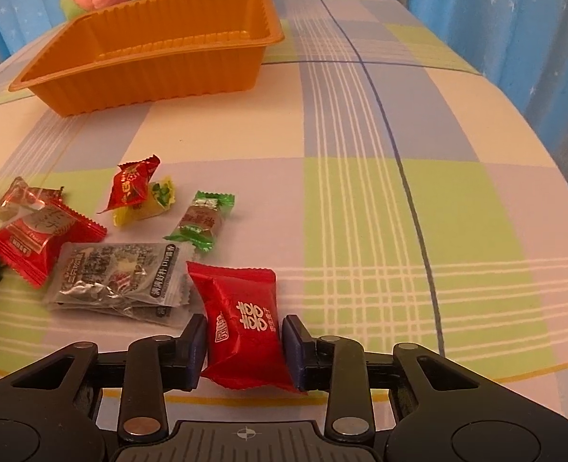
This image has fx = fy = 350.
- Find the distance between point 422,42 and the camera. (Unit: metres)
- 0.428 m, roughly.
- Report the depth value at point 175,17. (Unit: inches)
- I'd say 15.6 in.
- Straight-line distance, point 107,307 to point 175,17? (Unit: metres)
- ~0.399 m
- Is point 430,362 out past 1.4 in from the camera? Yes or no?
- Yes
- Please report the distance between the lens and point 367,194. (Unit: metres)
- Looks like 0.235 m.
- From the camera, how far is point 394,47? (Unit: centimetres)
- Close to 40.5 cm.
